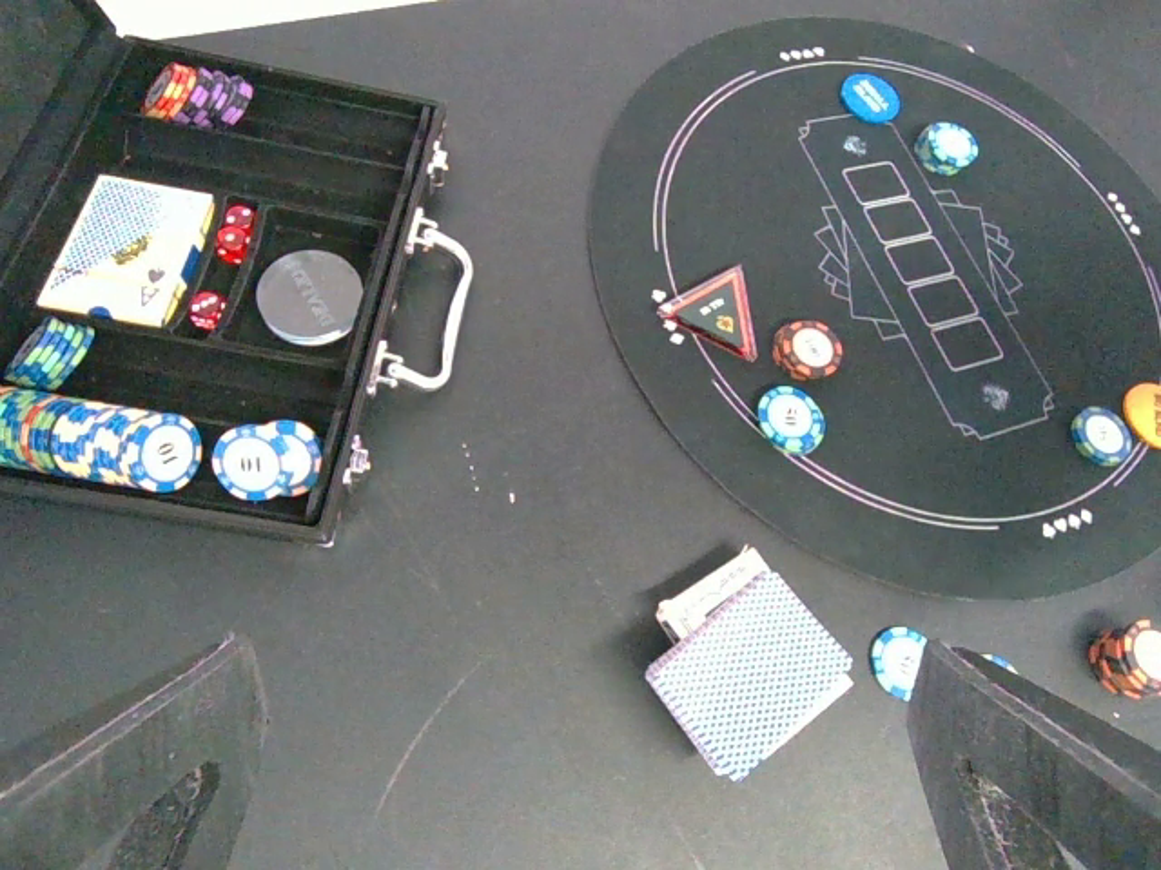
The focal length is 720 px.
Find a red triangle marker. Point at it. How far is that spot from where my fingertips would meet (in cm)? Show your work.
Where the fingertips would meet: at (587, 686), depth ~ 9.6 cm
Red triangle marker: at (713, 314), depth ~ 46.6 cm
Ahead = object depth - fingertip depth = 46.6 - 9.6 = 37.0 cm
Right of the fingertips ~ 8.5 cm
Down from the fingertips ~ -11.5 cm
Distance = sqrt(ahead**2 + right**2 + down**2) = sqrt(37.0**2 + 8.5**2 + (-11.5)**2) = 39.7 cm
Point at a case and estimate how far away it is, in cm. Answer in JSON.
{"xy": [345, 200], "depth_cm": 45.1}
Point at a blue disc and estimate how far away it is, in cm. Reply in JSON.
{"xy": [873, 96], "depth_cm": 56.4}
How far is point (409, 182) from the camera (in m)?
0.43
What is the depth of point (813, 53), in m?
0.58
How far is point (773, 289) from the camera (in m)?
0.49
